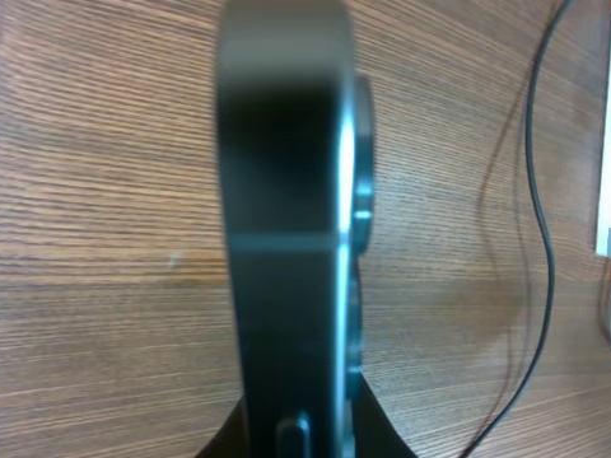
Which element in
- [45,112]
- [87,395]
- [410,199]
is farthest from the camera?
[410,199]

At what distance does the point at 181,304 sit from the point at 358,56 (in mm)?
147

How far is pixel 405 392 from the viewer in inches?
10.88

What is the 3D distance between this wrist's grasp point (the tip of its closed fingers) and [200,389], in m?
0.126

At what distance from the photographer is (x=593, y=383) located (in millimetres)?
421

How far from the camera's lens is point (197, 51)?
16.9 cm

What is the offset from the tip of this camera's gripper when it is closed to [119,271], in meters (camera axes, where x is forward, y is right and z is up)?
(0.077, -0.078, 0.016)

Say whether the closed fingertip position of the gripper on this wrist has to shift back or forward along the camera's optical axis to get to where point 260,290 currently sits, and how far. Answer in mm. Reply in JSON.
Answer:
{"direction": "back", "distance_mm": 43}

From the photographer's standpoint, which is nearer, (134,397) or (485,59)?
(134,397)

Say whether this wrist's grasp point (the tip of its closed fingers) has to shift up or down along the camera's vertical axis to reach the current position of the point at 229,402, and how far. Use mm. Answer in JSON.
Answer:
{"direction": "down", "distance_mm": 55}

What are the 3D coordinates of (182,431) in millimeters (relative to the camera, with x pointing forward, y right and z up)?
(202, -60, -99)

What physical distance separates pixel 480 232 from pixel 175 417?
21.8cm

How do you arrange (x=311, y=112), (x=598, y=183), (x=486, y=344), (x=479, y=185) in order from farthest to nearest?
(x=598, y=183)
(x=486, y=344)
(x=479, y=185)
(x=311, y=112)

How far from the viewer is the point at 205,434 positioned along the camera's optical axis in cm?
20.8

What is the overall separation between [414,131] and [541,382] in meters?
0.281

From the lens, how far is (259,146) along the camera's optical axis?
0.045 m

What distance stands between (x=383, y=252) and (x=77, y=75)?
171 millimetres

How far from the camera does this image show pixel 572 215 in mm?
330

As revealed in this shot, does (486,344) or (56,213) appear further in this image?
(486,344)

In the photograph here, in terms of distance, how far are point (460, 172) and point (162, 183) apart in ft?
0.586

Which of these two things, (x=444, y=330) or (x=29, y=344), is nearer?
(x=29, y=344)

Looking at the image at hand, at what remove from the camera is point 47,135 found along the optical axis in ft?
0.494

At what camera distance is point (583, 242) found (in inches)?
13.72

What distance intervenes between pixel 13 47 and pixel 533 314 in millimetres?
371

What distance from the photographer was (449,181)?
0.834 feet

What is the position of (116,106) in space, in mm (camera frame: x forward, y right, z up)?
(159, -73, 47)

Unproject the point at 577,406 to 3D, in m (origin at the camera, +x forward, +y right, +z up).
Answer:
(0.412, 0.279, -0.182)
